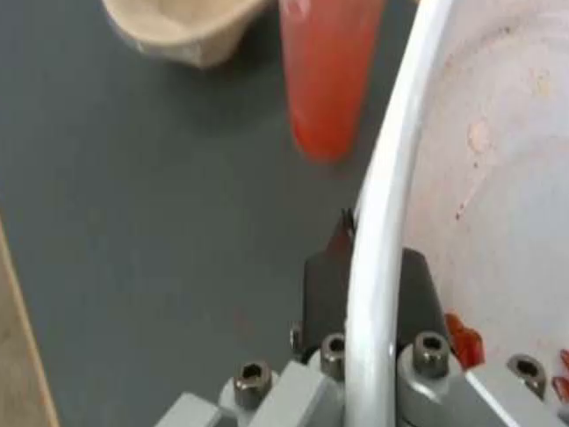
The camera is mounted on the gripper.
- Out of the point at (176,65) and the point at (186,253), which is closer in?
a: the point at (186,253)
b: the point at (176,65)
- a
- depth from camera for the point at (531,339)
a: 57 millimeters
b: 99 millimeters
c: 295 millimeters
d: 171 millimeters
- d
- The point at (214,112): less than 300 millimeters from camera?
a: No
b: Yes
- a
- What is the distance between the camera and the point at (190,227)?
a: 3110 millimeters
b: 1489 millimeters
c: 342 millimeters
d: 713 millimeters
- c
